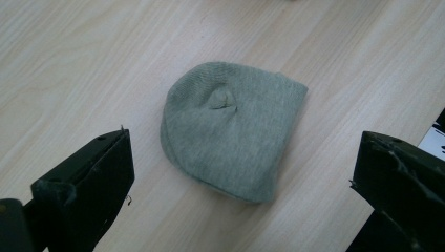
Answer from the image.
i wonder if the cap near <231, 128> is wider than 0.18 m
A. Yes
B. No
B
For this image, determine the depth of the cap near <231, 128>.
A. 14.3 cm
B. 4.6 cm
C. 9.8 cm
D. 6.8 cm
A
